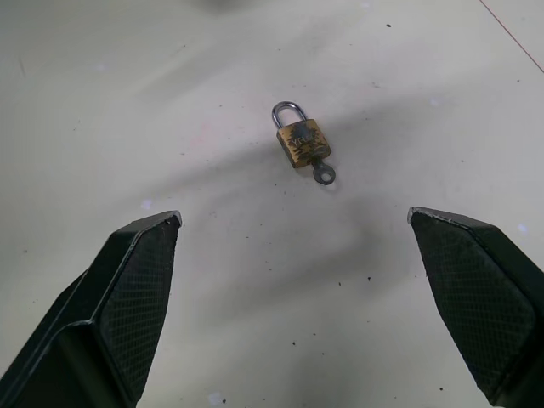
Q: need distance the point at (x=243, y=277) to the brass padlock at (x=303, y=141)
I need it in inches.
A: 2.8 in
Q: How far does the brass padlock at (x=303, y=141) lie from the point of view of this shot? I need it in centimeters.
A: 16.5 cm
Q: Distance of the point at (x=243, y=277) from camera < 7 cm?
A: Nope
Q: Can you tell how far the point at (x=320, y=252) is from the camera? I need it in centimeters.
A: 15.9 cm
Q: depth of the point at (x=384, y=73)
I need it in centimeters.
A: 20.2 cm
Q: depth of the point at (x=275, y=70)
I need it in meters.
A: 0.198 m
